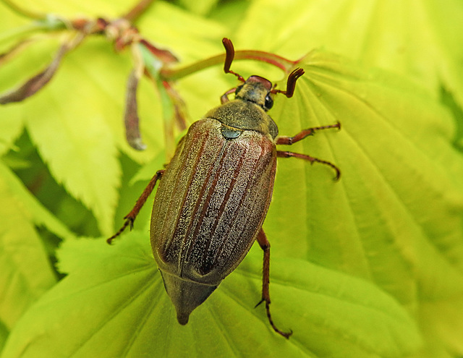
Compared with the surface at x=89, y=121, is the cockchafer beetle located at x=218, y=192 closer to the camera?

Yes

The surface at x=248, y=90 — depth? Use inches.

Roughly 3 inches

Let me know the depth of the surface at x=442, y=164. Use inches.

Roughly 3 inches

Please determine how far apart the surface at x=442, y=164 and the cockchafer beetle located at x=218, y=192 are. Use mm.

Roughly 29 millimetres

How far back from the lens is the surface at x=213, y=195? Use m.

Roughly 0.06 metres

